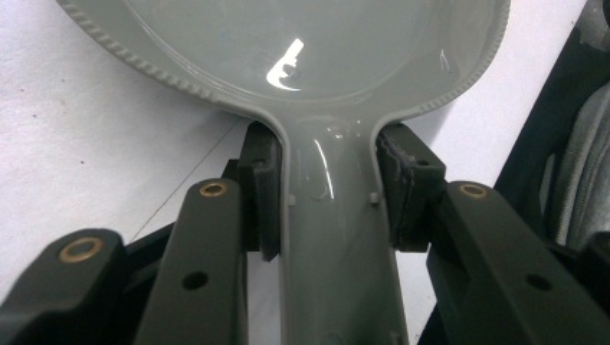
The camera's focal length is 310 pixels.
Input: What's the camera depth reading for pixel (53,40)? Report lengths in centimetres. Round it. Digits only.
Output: 11
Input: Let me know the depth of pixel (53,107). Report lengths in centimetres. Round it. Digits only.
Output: 11
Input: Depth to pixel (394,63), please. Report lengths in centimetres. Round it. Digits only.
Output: 12
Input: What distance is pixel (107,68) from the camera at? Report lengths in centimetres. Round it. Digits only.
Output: 11
